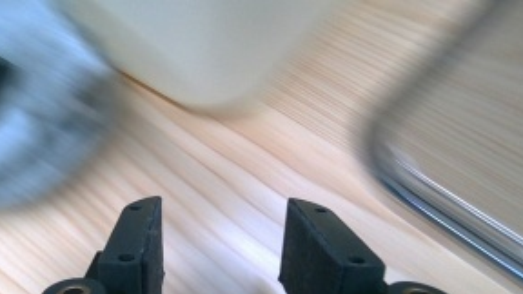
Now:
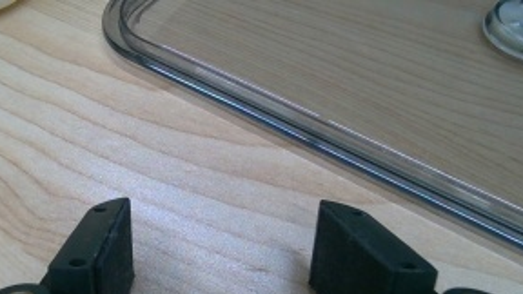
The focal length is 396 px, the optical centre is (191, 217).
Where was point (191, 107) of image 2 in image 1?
[474, 273]
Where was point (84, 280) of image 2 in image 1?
on the gripper
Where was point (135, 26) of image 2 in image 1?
[391, 147]
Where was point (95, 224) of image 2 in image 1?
on the gripper
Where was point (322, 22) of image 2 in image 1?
out of view
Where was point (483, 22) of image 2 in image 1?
out of view
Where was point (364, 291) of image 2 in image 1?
on the gripper
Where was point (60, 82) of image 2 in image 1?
hidden
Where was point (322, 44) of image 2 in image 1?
out of view
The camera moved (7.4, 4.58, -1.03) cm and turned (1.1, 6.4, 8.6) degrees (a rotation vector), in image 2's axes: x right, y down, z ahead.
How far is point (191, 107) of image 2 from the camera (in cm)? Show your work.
In image 1: (474, 273)
Lens distortion: small
Corrected for the turn = (474, 273) rotated by (-1.1, -6.4, -8.6) degrees = (418, 240)
Parallax in x = 418 − 191 = 227 px
Pixels from centre = 418 − 191 = 227 px
Depth = (focal length × move right − pixels from centre × move ahead) ÷ parallax = (396 × 7.4 − 227 × (-1.03)) ÷ 227 = (2930.4 − (-233.81)) ÷ 227 = 3164.21 ÷ 227 = 13.9 cm
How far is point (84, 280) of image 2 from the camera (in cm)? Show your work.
In image 1: it moves with the camera, so can't triangulate
Estimated depth ≈ 6.2 cm
